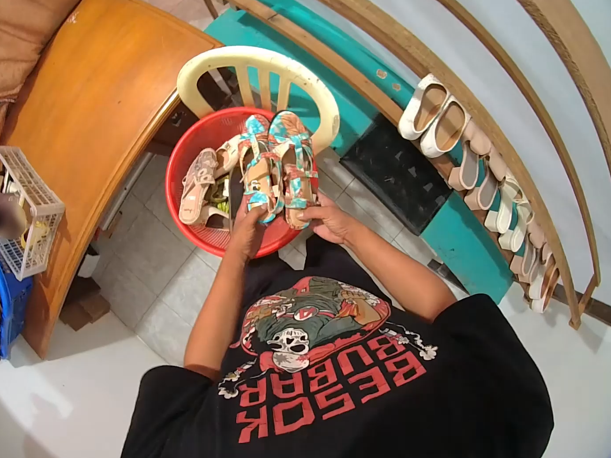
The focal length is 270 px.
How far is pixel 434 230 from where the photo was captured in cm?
85.3

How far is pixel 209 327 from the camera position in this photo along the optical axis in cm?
42.3

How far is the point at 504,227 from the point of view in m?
0.581

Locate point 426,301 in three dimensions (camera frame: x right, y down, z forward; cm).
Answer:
(20.7, 12.2, 41.6)

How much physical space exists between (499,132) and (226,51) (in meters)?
0.601

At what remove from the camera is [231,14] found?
2.301ft

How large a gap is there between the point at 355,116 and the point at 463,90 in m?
0.434

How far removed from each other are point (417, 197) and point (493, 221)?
461mm

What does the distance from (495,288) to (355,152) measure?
792 millimetres

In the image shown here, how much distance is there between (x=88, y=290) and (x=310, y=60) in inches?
73.15

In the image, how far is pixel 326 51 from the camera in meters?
0.558

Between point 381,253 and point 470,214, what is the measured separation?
587 mm

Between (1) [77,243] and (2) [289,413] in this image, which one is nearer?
(2) [289,413]

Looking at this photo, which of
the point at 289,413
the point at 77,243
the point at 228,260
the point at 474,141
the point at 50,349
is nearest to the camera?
the point at 289,413

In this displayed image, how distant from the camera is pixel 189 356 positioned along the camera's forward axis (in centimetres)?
39.8

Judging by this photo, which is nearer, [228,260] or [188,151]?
[228,260]

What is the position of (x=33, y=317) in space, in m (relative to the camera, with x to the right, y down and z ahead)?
(-1.124, 0.407, 0.660)

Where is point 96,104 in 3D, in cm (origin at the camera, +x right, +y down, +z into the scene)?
(-61.4, -37.4, 56.7)

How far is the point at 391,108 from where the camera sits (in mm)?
589

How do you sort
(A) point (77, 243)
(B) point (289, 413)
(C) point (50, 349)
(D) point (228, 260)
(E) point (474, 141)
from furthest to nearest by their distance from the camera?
(C) point (50, 349)
(A) point (77, 243)
(E) point (474, 141)
(D) point (228, 260)
(B) point (289, 413)

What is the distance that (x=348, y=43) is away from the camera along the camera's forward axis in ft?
2.466

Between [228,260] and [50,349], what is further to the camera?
[50,349]

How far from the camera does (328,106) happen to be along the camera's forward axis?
56.7cm
